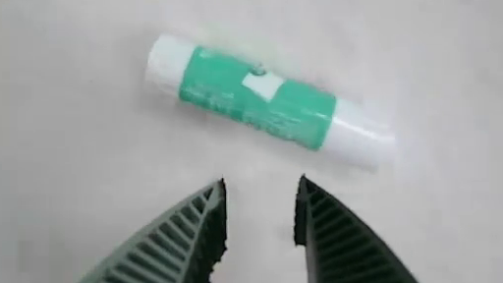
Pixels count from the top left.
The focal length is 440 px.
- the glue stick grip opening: 0.7 in.
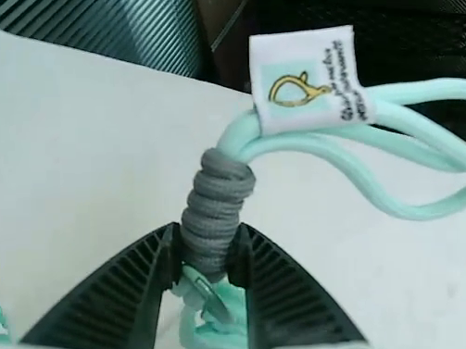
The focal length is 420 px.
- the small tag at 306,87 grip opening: 1.1 in.
